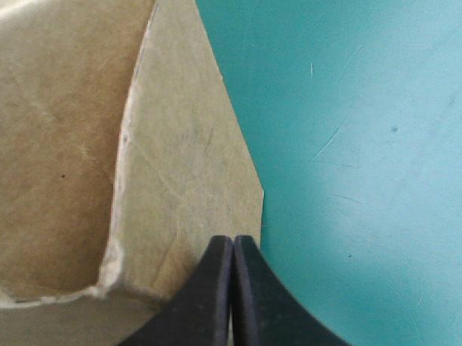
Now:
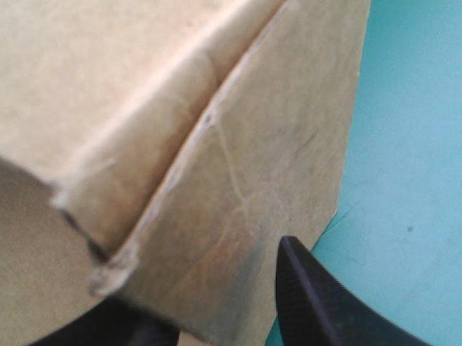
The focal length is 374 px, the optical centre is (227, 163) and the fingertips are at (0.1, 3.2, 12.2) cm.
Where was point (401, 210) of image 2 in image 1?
[385, 115]
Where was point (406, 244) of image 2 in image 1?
[393, 143]
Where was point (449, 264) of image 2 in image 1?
[433, 151]
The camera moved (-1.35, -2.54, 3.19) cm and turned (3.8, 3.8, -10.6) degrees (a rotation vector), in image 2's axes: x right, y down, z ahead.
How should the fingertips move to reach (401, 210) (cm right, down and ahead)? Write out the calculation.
Match in image 1: (385, 115)
Lens distortion: small
Corrected for the turn = (385, 115) rotated by (-3.8, -3.8, 10.6) degrees = (360, 167)
Disparity in y = 167 - 210 = -43 px
Pixels from centre = 167 - 163 = 4 px
Depth = (focal length * move down - pixels from centre * move ahead) / disparity = (374 * (-2.54) - 4 * 3.19) / (-43) = (-949.96 - 12.76) / (-43) = -962.72 / (-43) = 22.4 cm
Right of the camera = (x - centre x) * depth / focal length = (401 - 227) * 22.4 / 374 = 10.4 cm
Down from the camera = (y - centre y) * depth / focal length = (210 - 163) * 22.4 / 374 = 2.8 cm
Offset = (right, down, depth) - fingertips = (10.4, 2.8, 22.4) - (0.1, 3.2, 12.2) = (10.3, -0.4, 10.2) cm
Would the fingertips close on that exact spot? no
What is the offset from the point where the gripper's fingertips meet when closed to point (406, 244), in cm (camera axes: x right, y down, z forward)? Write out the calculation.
Match in image 1: (393, 143)
Lens distortion: small
Corrected for the turn = (393, 143) rotated by (-3.8, -3.8, 10.6) degrees = (363, 196)
Disparity in y = 196 - 244 = -48 px
Pixels from centre = 196 - 163 = 33 px
Depth = (focal length * move down - pixels from centre * move ahead) / disparity = (374 * (-2.54) - 33 * 3.19) / (-48) = (-949.96 - 105.27) / (-48) = -1055.23 / (-48) = 22.0 cm
Right of the camera: about 10.4 cm
Down from the camera: about 4.7 cm
Offset = (right, down, depth) - fingertips = (10.4, 4.7, 22.0) - (0.1, 3.2, 12.2) = (10.3, 1.5, 9.8) cm
Would the fingertips close on that exact spot? no
